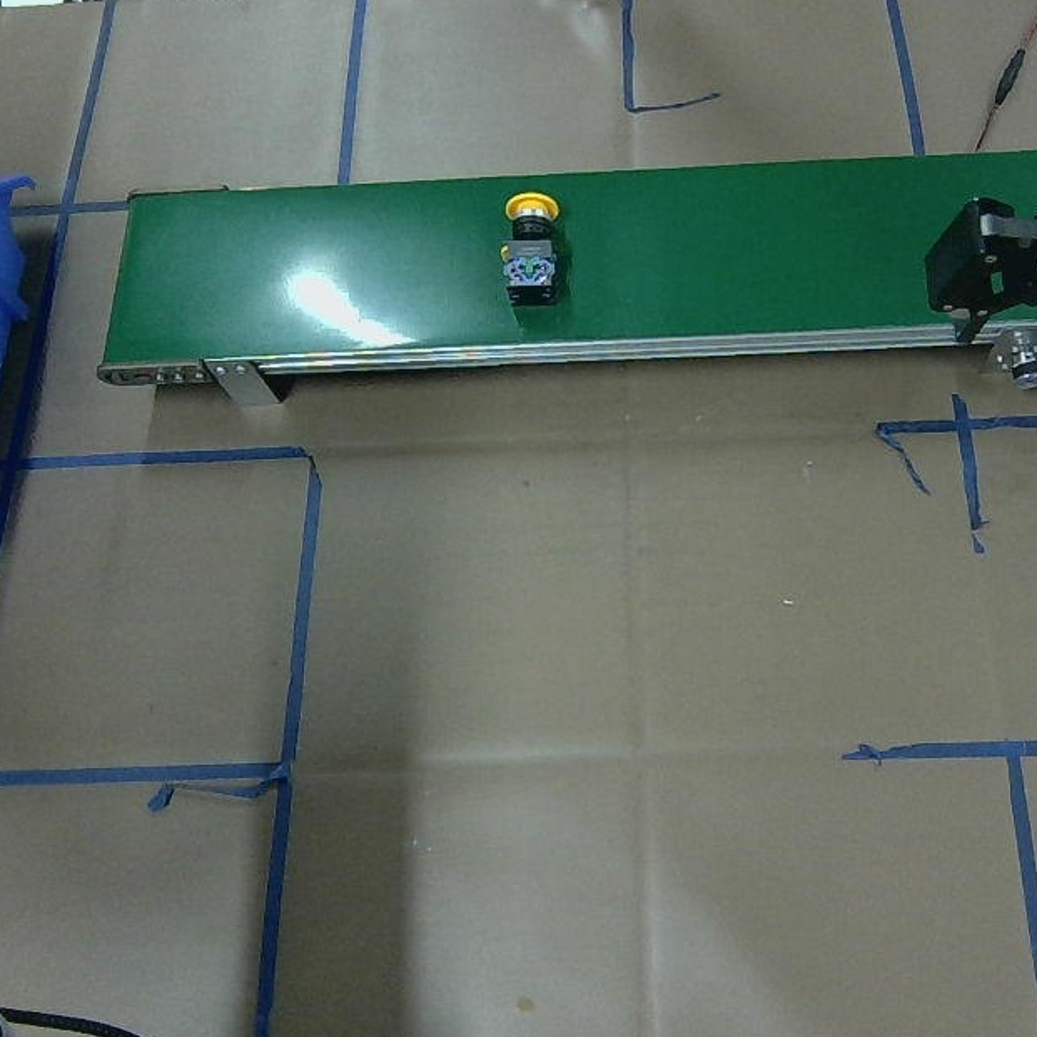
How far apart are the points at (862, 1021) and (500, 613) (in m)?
0.350
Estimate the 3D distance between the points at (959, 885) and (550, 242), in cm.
51.8
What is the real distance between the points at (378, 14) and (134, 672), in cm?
62.9
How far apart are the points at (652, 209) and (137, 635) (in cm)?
49.1
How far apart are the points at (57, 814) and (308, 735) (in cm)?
17.7
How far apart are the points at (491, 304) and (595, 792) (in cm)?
35.6
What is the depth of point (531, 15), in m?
1.071
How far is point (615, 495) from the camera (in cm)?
86.8
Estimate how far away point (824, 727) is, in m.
0.790
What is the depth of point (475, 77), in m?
1.043
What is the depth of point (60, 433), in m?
0.912
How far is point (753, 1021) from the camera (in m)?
0.717
